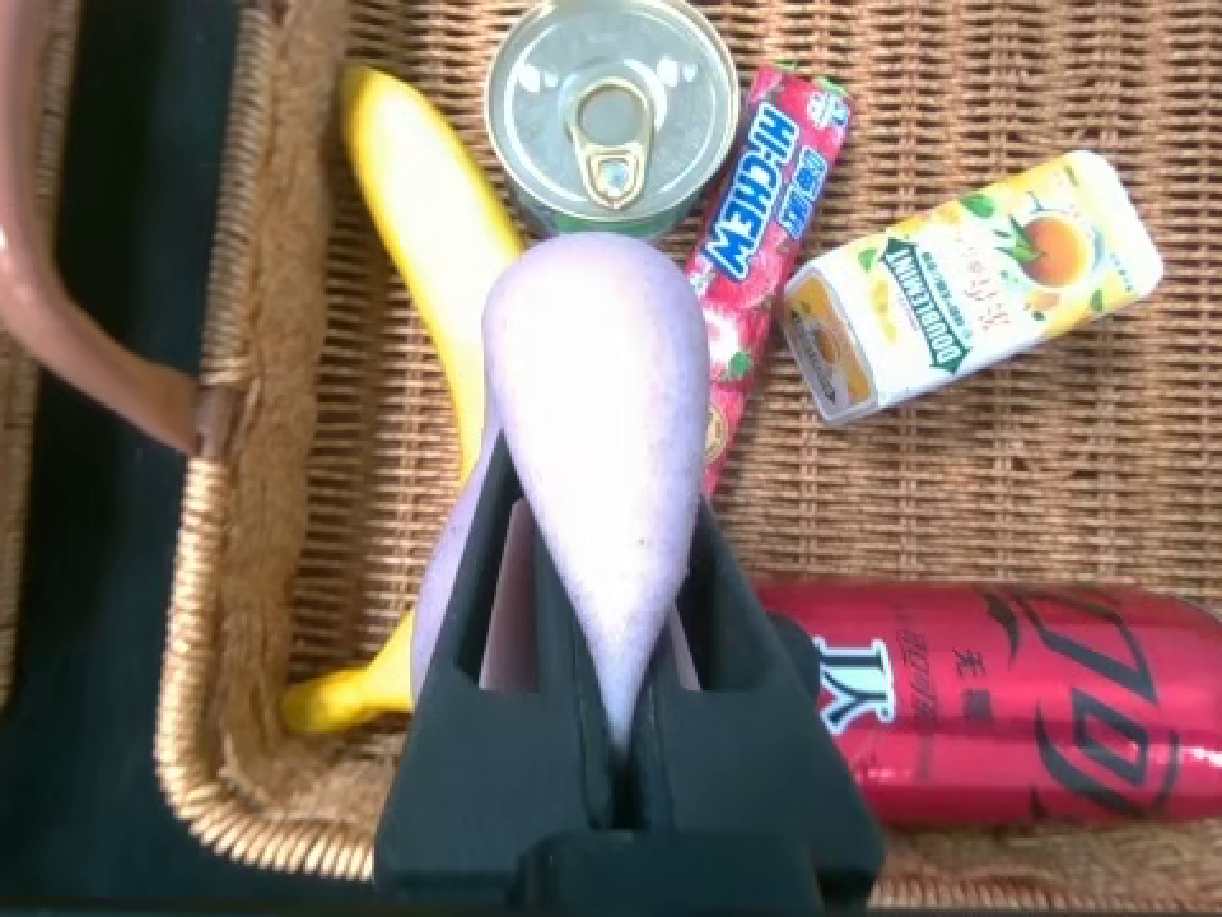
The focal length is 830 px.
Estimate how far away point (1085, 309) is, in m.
0.203
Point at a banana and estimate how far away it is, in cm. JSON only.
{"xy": [408, 230], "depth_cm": 20.6}
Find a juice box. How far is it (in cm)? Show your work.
Location: (971, 281)
Opposite edges: (935, 208), (1000, 360)
Size in the image = sqrt((1000 - 935)^2 + (360 - 208)^2) = 165 px
Physical size ≈ 4.2 cm
Distance = focal length * physical size / size in the image = 830 * 4.2 / 165 = 21.1 cm
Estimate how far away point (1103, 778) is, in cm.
17.6
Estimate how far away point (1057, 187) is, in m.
0.205
